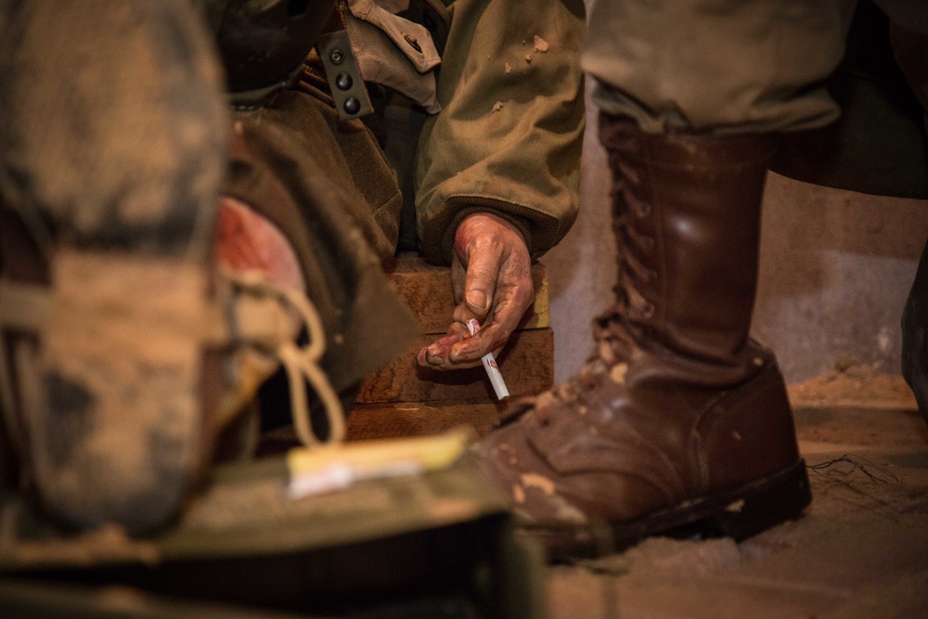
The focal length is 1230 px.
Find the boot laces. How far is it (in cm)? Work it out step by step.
Location: (615, 316)
Endpoints: (545, 422), (649, 207)
Span in pixels = √((649 - 545)² + (422 - 207)²) = 239 px
Physical span ≈ 18.0 cm
Distance from the camera = focal length · physical span / span in pixels = 1230 · 18.0 / 239 = 92.6 cm
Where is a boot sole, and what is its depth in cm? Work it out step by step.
Location: (689, 518)
Endpoints: (545, 546), (809, 493)
Span in pixels = √((809 - 545)² + (546 - 493)²) = 269 px
Physical span ≈ 20.1 cm
Distance from the camera = focal length · physical span / span in pixels = 1230 · 20.1 / 269 = 91.9 cm
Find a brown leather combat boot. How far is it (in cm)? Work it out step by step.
Location: (665, 367)
Endpoints: (625, 546), (714, 137)
Span in pixels = √((714 - 625)² + (546 - 137)²) = 419 px
Physical span ≈ 30.5 cm
Distance from the camera = focal length · physical span / span in pixels = 1230 · 30.5 / 419 = 89.5 cm
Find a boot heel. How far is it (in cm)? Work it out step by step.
Location: (761, 505)
Endpoints: (703, 532), (808, 482)
Span in pixels = √((808 - 703)² + (532 - 482)²) = 116 px
Physical span ≈ 8.8 cm
Distance from the camera = focal length · physical span / span in pixels = 1230 · 8.8 / 116 = 93.3 cm
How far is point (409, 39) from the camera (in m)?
1.26
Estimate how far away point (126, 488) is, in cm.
65.2
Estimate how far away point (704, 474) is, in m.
0.90
